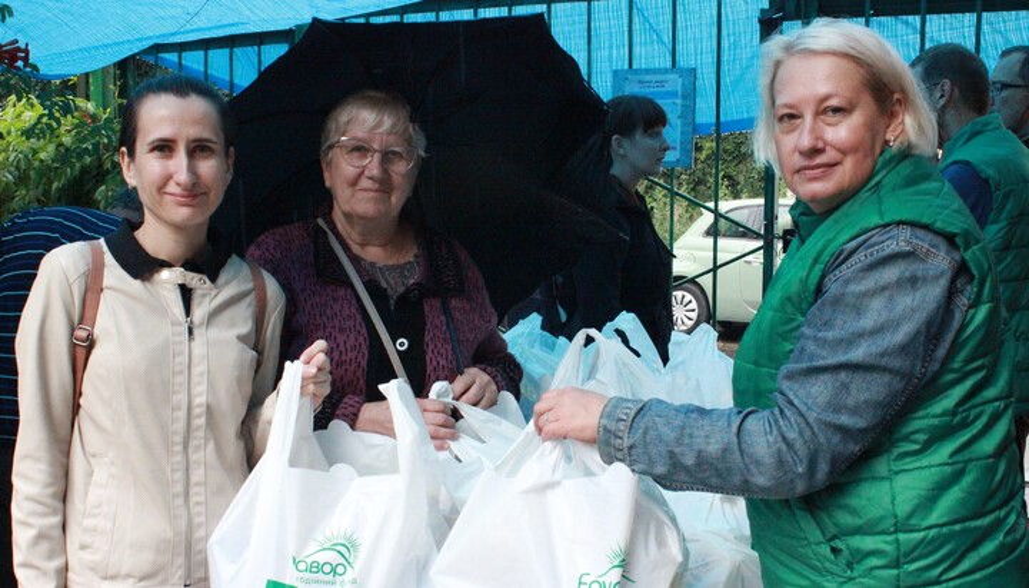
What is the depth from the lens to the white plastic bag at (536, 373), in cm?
332.0
